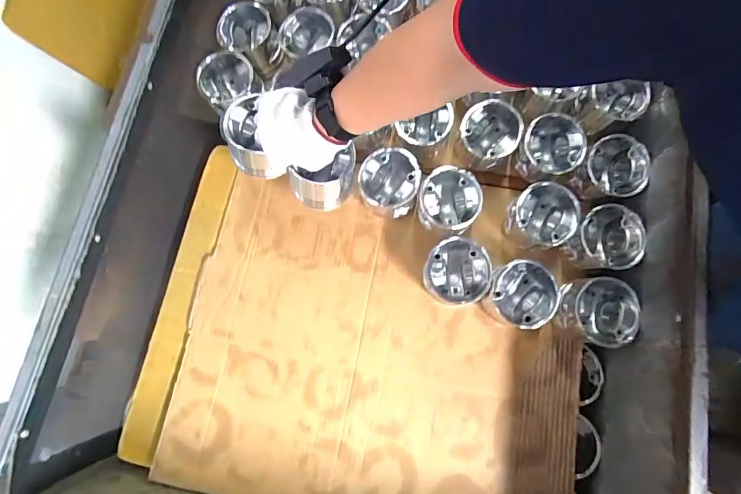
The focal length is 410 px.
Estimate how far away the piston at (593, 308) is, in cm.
60.8
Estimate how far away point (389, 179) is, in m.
0.616
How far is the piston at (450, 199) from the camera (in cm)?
64.7
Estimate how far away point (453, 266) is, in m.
0.582
